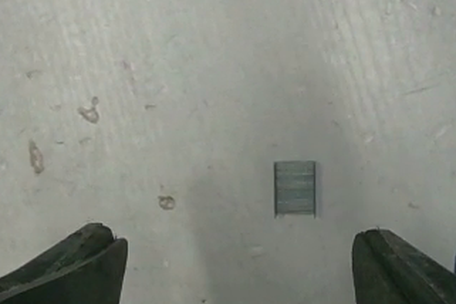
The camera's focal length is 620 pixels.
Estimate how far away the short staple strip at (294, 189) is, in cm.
20.3
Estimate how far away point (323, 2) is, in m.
0.186
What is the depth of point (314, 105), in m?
0.191
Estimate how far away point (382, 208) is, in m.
0.193
